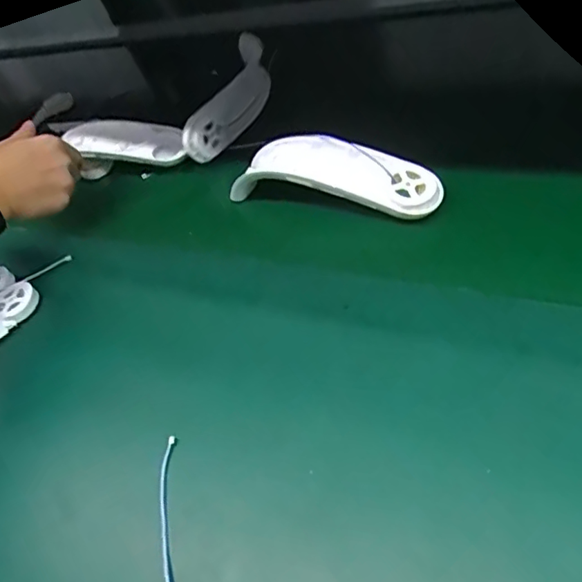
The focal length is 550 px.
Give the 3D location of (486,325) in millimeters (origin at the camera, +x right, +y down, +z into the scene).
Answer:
(129, 23, 359)

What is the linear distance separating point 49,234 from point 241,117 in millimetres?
242

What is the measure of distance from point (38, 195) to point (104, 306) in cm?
12.4

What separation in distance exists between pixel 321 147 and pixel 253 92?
0.163 meters

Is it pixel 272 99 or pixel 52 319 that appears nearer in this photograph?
pixel 52 319

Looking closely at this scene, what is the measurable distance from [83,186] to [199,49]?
276mm

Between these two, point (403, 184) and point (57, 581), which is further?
point (57, 581)

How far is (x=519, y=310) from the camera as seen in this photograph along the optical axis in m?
0.358

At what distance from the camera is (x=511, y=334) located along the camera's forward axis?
13.82 inches

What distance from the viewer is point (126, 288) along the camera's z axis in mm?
503

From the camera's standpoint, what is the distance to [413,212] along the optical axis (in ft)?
1.461

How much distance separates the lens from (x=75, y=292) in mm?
530

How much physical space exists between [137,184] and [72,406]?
252 millimetres

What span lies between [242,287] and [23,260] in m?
0.301

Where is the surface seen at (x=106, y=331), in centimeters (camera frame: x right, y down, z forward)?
(-17.2, 3.8, 51.2)

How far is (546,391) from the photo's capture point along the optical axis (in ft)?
1.086

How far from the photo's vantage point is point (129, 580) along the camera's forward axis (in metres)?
0.536

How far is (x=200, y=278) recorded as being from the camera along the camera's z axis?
473mm

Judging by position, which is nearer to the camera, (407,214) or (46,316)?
(407,214)

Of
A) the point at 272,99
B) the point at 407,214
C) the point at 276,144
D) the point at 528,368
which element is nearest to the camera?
the point at 528,368

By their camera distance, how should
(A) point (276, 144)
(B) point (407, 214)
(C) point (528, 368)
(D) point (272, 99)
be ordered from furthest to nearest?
(D) point (272, 99) → (A) point (276, 144) → (B) point (407, 214) → (C) point (528, 368)

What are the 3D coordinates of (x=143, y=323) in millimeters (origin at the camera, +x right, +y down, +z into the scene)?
(-134, 29, 497)

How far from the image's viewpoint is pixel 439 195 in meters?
0.447
